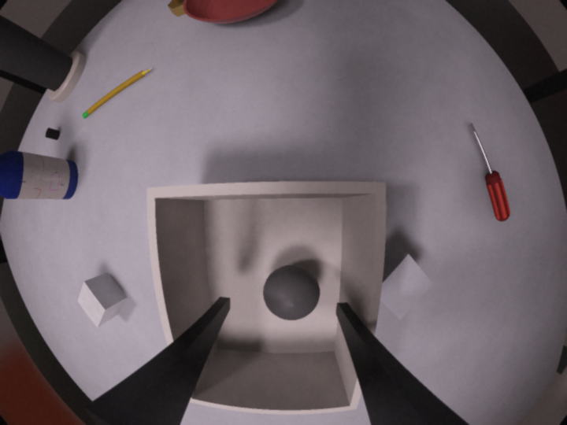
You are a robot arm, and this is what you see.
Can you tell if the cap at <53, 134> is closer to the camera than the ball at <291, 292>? No
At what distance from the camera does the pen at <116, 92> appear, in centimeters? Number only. 17.4
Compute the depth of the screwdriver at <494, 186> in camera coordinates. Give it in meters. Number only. 0.154
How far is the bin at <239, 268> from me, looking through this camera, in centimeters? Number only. 17.8
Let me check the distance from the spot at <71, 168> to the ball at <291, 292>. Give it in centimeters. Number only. 29.1
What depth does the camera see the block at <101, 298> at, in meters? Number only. 0.153
